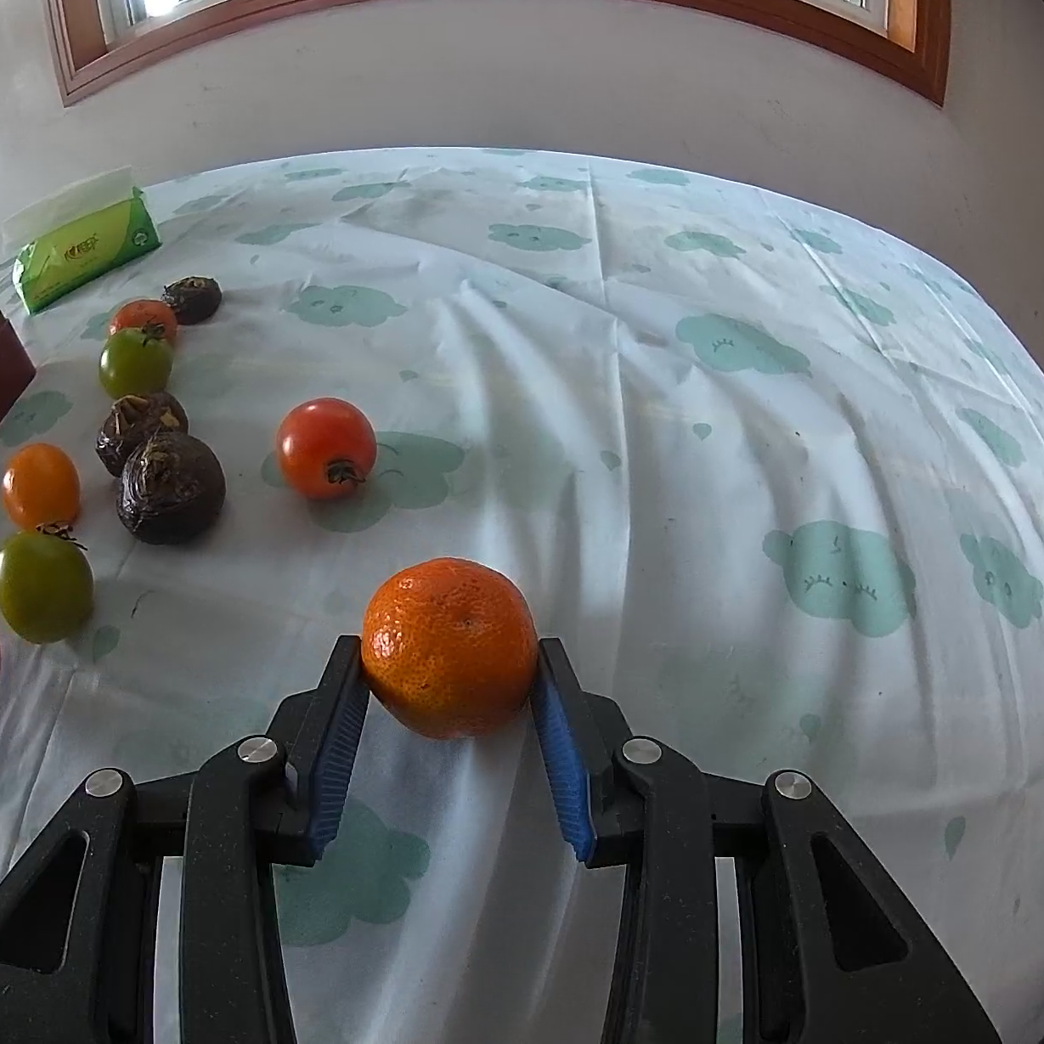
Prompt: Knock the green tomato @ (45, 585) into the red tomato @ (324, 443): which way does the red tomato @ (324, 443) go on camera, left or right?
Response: right

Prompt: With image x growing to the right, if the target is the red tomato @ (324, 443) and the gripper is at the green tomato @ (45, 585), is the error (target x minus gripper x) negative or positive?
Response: positive

